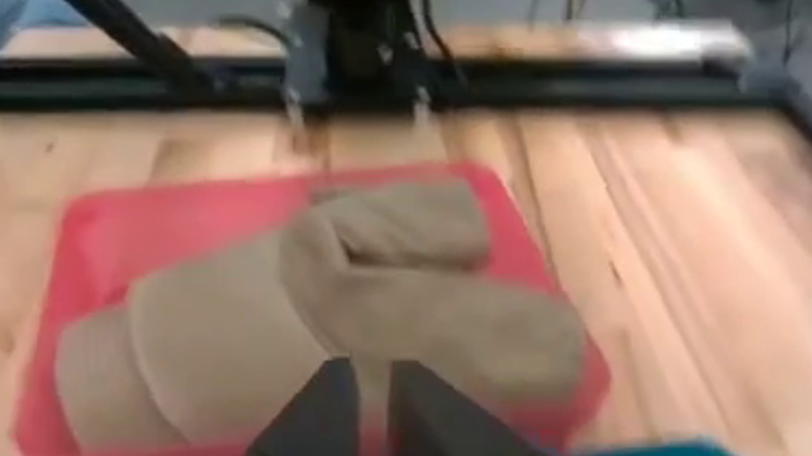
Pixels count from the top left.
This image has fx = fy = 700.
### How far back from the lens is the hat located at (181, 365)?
12.2 in.

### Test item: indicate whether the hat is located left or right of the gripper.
Left.

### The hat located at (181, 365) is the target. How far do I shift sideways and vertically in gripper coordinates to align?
Left by 2.7 in, down by 3.7 in.

